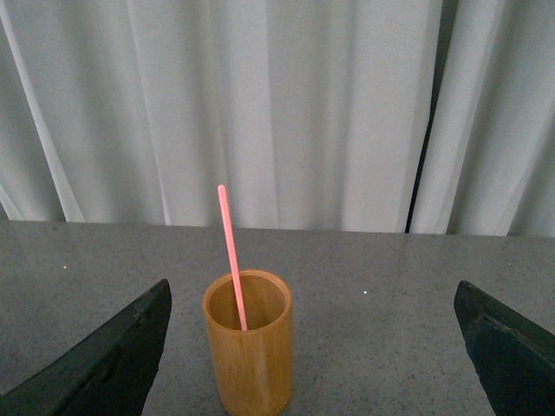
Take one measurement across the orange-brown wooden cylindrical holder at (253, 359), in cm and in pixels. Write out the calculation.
True span ≈ 7.2 cm
Edge pixels: (210, 343), (291, 341)
Span in pixels = √((291 − 210)² + (343 − 341)²) = 81 px
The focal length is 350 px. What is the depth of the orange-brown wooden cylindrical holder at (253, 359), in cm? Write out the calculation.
Depth = focal length × true span ÷ span in pixels = 350 × 7.2 ÷ 81 = 31.1 cm
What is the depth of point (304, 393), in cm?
36.6
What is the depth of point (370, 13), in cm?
46.6
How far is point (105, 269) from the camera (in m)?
0.556
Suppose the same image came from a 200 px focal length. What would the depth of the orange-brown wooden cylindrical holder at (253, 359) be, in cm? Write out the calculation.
Depth = focal length × true span ÷ span in pixels = 200 × 7.2 ÷ 81 = 17.8 cm
